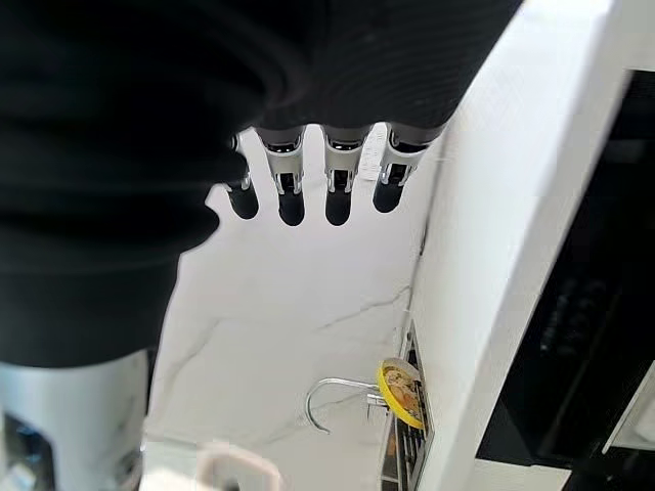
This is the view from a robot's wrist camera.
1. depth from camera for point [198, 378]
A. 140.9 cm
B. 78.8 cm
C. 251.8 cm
B.
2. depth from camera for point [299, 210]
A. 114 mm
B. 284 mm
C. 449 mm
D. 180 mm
D.
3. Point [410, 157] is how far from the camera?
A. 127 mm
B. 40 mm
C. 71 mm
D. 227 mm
A.
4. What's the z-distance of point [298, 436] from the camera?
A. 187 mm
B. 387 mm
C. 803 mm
C.
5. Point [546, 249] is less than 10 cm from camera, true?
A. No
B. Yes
A.
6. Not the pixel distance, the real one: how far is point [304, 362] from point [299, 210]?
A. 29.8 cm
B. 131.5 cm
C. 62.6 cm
C.
